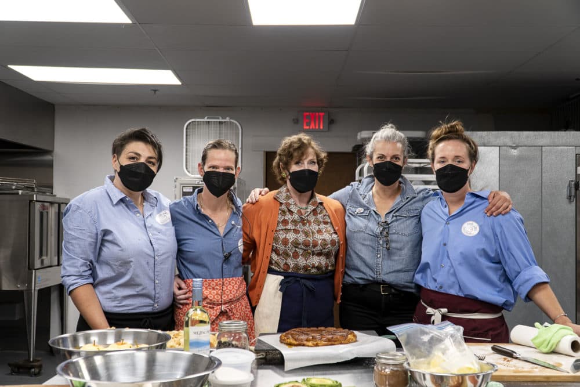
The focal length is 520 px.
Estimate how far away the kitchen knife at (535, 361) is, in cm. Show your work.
Edge pixels: (491, 346), (569, 372)
Physical size across the line of sight ≈ 27.1 cm
Size in pixels = √((569 - 491)² + (372 - 346)²) = 82 px
Depth = focal length · physical size / size in pixels = 520 · 27.1 / 82 = 171.9 cm
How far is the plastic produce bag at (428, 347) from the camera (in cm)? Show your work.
Edge pixels: (389, 327), (479, 371)
Physical size across the line of sight ≈ 27.3 cm
Size in pixels = √((479 - 389)² + (371 - 327)²) = 100 px
Depth = focal length · physical size / size in pixels = 520 · 27.3 / 100 = 142.0 cm
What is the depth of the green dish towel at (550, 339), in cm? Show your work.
Edge pixels: (535, 335), (575, 335)
Physical size across the line of sight ≈ 13.3 cm
Size in pixels = 575 - 535 = 40 px
Depth = focal length · physical size / size in pixels = 520 · 13.3 / 40 = 172.9 cm
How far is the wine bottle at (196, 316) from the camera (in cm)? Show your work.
Edge pixels: (196, 278), (196, 352)
Physical size across the line of sight ≈ 20.8 cm
Size in pixels = 352 - 278 = 74 px
Depth = focal length · physical size / size in pixels = 520 · 20.8 / 74 = 146.2 cm
